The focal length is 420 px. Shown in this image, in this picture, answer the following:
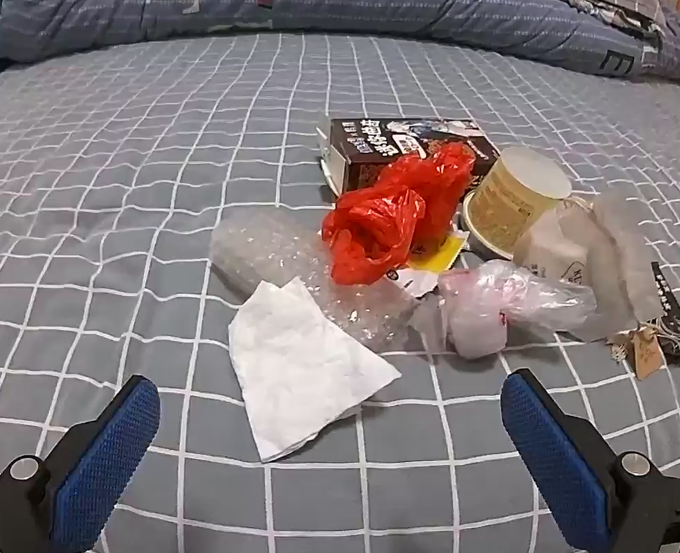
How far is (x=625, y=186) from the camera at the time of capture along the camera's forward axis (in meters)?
0.45

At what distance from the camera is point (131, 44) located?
2.603 feet

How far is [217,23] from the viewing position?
2.589 ft

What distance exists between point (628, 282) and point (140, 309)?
0.33m

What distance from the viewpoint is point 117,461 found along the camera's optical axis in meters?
0.08

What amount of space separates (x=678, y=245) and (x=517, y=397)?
44.0cm

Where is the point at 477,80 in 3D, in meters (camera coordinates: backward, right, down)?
(-0.686, 0.254, -0.353)

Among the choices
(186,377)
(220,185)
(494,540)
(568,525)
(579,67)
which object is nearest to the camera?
(568,525)

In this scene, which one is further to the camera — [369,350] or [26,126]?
[26,126]

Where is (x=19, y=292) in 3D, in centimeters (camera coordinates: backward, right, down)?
(-26.1, -24.8, 1.4)

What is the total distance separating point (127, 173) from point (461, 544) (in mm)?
426

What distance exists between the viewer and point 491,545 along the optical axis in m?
0.19

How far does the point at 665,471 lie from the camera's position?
207mm

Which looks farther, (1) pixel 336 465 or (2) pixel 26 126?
(2) pixel 26 126

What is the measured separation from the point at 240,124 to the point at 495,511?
1.528 feet

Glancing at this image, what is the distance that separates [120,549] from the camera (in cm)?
17.6

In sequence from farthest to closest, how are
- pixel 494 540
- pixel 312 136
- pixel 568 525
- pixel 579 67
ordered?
pixel 579 67 > pixel 312 136 > pixel 494 540 > pixel 568 525

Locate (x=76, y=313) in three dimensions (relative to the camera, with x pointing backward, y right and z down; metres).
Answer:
(-0.259, -0.186, 0.028)

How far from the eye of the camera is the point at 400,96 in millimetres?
587

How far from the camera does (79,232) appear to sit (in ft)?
1.06

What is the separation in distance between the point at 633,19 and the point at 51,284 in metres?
1.34

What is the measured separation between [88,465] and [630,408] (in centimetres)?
29.9
